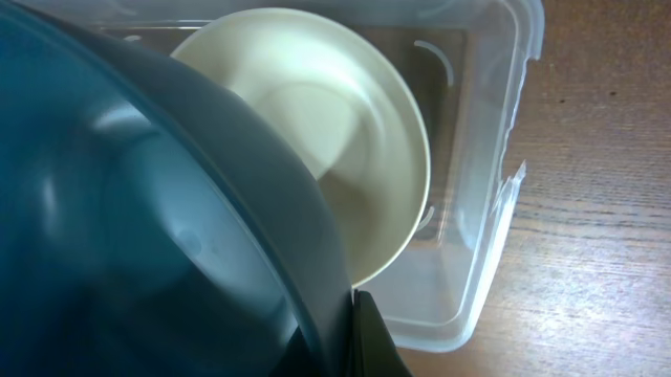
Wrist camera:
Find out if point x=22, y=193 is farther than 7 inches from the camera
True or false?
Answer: False
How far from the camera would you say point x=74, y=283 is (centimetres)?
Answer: About 14.0 centimetres
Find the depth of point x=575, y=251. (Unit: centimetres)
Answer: About 25.3 centimetres
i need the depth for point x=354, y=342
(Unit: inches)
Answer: About 2.7 inches
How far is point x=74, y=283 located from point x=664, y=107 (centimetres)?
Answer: About 33.4 centimetres
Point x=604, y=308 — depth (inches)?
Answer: About 10.4 inches
